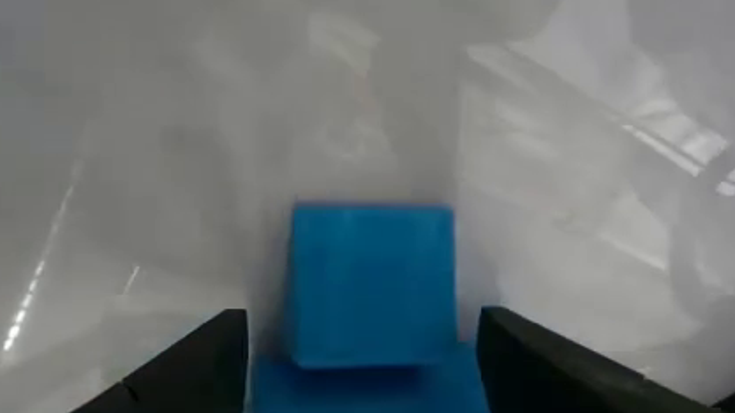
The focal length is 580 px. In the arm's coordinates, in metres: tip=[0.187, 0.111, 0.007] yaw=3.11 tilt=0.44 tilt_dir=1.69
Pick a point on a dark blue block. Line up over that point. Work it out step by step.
Dark blue block: pixel (371, 283)
Spot straight below the gripper: (376, 341)
Offset right in the picture ~ -0.001 m
Offset up in the picture ~ 0.008 m
Picture right, in the arm's axes = (cos(yaw), sin(yaw)) = (cos(3.11), sin(3.11)) = (-1.000, 0.032)
Picture up, in the arm's axes = (-sin(yaw), cos(yaw)) = (-0.032, -1.000)
Move = offset right * picture right + offset up * picture up = -0.001 * (-1.000, 0.032) + 0.008 * (-0.032, -1.000) = (0.001, -0.008) m
New position = tip + move = (0.187, 0.111) + (0.001, -0.008) = (0.188, 0.103) m
Distance to move = sqrt(0.001**2 + (-0.008)**2) = 0.008 m
Already lined up (within 0.02 m)? 0.008 < 0.02, so yes
